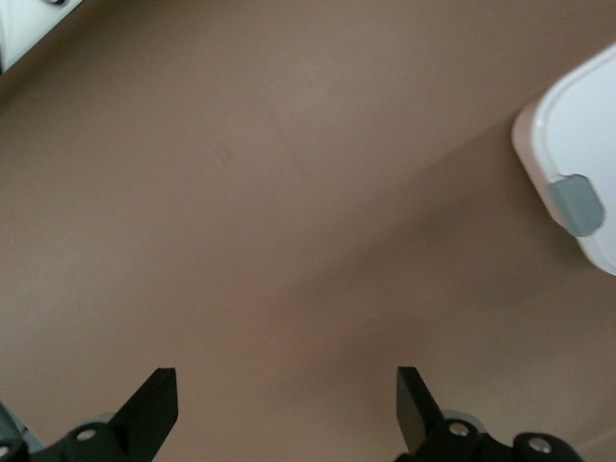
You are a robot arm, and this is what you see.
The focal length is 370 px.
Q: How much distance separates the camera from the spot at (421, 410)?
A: 11.8 cm
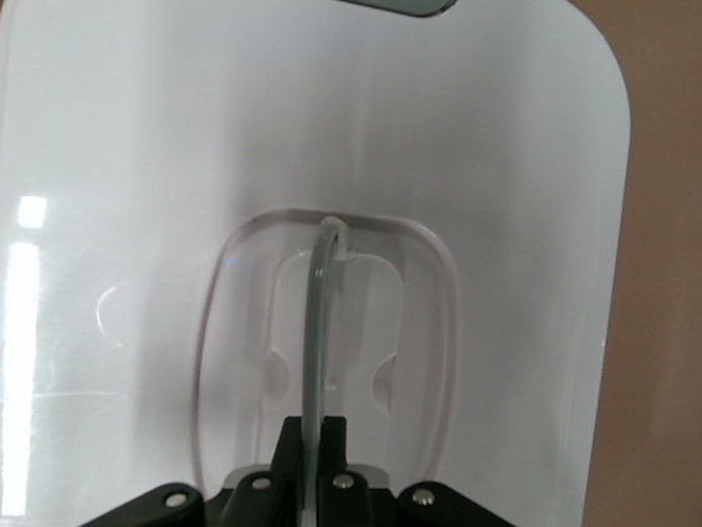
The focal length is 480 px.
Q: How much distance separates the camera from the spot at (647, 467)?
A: 36.2 cm
